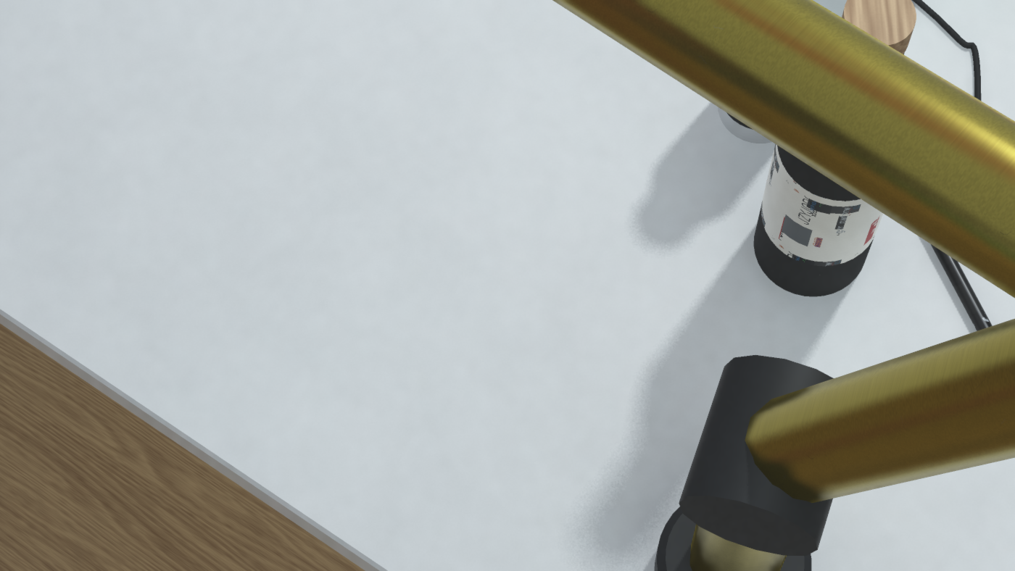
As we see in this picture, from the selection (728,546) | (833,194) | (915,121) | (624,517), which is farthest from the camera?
(624,517)

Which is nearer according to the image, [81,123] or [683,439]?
[683,439]

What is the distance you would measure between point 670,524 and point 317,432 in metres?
0.190

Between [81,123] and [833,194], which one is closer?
[833,194]

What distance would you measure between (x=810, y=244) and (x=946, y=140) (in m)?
0.380

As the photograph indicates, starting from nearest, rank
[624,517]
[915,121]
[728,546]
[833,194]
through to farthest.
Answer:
[915,121]
[728,546]
[833,194]
[624,517]

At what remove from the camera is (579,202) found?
990 mm

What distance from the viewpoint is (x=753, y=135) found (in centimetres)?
99.4

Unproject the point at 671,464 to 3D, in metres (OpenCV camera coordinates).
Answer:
(0.083, 0.091, 0.931)

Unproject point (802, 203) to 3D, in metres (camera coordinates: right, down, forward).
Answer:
(0.141, -0.039, 0.875)

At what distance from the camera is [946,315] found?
3.146ft

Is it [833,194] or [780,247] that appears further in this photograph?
[780,247]

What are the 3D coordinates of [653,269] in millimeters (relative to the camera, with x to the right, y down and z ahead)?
(77, -8, 973)

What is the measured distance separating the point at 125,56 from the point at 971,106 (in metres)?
0.612

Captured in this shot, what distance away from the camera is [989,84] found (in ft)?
3.321

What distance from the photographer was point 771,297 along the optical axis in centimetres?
96.5

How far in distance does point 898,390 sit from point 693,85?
0.128m

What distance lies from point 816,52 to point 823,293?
42.6 centimetres

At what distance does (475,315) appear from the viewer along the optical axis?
96.6 cm

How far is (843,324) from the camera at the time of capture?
0.958m

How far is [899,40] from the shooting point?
760 mm

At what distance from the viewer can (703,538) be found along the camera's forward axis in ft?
2.668

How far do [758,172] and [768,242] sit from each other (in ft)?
0.217
